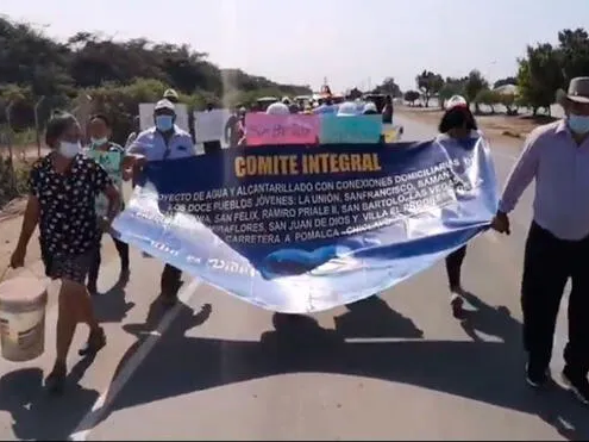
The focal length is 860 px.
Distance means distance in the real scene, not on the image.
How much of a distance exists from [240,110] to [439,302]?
521 inches

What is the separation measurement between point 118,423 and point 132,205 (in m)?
2.80

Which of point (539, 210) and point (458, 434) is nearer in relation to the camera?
point (458, 434)

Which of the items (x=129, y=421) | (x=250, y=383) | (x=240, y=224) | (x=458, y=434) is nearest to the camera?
(x=458, y=434)

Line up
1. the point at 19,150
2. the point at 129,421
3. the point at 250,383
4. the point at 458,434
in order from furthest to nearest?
1. the point at 19,150
2. the point at 250,383
3. the point at 129,421
4. the point at 458,434

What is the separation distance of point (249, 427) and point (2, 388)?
2305 mm

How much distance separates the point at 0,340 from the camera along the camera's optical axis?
260 inches

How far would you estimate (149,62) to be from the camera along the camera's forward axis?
2735 inches

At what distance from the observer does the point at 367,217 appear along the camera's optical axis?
7.23 m

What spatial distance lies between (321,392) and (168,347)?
1.68 meters

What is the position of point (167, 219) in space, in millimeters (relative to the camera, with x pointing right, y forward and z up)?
(-1050, 7151, 10)

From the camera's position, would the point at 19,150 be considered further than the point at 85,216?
Yes

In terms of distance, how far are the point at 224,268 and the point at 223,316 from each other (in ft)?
3.05

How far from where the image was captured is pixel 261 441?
148 inches

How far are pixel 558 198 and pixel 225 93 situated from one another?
70475 millimetres

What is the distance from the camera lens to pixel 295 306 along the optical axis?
6275 mm

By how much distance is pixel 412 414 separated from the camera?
15.8 feet

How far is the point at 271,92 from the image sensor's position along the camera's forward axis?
77879 millimetres

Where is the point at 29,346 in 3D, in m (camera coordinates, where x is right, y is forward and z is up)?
(-1.85, 6.06, -0.87)

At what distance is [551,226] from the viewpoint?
5.31 metres

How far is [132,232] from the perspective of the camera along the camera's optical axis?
694 centimetres

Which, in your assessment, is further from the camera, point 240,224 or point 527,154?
point 240,224

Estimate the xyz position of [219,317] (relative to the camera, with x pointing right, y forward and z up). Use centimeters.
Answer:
(-65, 749, -83)
